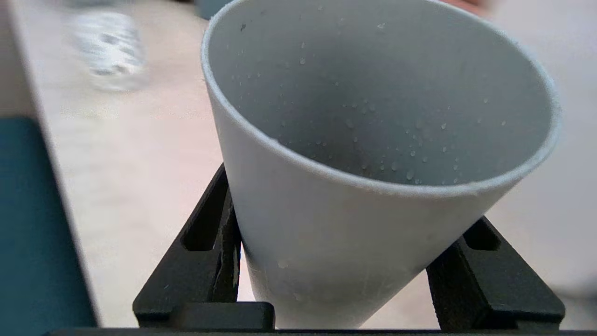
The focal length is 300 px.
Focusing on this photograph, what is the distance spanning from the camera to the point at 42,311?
0.491m

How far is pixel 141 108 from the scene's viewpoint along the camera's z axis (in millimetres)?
397

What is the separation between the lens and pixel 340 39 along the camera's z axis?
0.102 metres

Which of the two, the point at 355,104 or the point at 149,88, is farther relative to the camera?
the point at 149,88

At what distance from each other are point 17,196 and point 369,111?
2.706 feet

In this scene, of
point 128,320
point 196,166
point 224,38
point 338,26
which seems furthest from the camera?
point 196,166

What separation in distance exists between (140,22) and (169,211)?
48.6 centimetres

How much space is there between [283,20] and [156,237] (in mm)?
241

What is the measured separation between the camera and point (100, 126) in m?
0.364

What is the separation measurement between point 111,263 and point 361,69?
0.253 m

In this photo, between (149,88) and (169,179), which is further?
(149,88)

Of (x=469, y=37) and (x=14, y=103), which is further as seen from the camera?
(x=14, y=103)

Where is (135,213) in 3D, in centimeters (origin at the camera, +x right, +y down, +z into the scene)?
(-15.4, 3.9, 28.3)

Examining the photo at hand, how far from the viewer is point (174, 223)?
279 mm

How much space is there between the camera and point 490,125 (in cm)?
7.9

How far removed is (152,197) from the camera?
299mm

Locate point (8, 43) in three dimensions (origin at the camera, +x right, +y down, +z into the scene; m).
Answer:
(-0.708, -0.313, 0.729)

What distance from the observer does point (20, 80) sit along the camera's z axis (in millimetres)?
789

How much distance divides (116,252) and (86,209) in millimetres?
61

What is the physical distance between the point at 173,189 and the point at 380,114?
255 mm

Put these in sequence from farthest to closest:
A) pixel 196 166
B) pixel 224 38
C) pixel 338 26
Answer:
1. pixel 196 166
2. pixel 338 26
3. pixel 224 38

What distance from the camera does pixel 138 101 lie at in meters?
0.407

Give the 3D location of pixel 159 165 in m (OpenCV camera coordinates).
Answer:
(-0.152, -0.007, 0.328)
